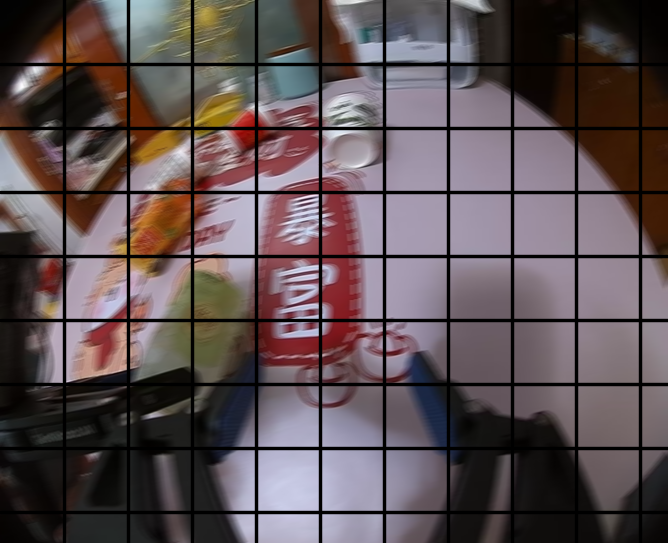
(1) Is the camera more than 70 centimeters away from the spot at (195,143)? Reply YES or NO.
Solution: NO
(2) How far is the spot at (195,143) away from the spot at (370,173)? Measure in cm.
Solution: Best guess: 49.0 centimeters.
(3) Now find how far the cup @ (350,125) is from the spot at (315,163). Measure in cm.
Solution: The distance is about 7.9 centimeters.
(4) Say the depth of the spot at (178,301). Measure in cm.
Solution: Looks like 15.3 centimeters.
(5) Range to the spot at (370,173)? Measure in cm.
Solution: It's about 26.5 centimeters away.
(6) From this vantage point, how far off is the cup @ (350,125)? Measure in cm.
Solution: It's roughly 23.2 centimeters from the lens.
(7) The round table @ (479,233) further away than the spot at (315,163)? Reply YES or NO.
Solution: NO
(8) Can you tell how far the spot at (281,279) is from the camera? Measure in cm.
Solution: It's roughly 21.7 centimeters from the lens.
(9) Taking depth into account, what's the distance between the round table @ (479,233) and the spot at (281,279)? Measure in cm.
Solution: Around 18.3 centimeters, point to point.
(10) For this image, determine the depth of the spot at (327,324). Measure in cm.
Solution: About 18.9 centimeters from the camera.
